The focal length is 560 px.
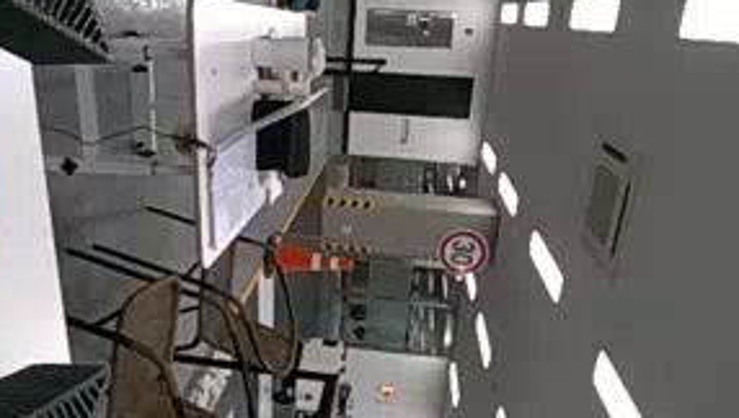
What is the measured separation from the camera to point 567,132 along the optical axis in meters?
5.633

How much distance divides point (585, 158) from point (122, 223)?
404.8 centimetres

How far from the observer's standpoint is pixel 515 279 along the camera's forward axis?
7.141 metres

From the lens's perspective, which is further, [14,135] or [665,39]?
[665,39]

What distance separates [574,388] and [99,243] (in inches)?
158.70

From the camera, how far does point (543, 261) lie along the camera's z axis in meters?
5.900

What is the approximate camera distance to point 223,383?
13.340 feet

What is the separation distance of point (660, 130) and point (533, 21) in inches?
165.47

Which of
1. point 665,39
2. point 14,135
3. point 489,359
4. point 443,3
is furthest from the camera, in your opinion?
point 443,3

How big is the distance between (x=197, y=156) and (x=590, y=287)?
13.531 feet

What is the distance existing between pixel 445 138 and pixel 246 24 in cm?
882.1

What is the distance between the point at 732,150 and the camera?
115.74 inches

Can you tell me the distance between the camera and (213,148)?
117.3cm

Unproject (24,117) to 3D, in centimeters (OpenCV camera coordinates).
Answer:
(-33.4, -8.9, 50.9)

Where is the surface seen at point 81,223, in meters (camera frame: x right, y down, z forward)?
(-1.063, 0.052, 1.964)

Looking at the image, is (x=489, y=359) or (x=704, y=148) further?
(x=489, y=359)

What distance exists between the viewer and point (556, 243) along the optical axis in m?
5.648

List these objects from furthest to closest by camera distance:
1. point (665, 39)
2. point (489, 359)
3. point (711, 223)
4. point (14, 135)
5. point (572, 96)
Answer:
1. point (489, 359)
2. point (572, 96)
3. point (665, 39)
4. point (711, 223)
5. point (14, 135)

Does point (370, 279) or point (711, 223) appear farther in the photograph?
point (370, 279)

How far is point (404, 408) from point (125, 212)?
334.77 inches

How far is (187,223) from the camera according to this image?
2.938 m

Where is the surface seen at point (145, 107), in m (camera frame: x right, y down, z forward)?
(-0.958, -0.438, 2.312)

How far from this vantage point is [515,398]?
257.34 inches
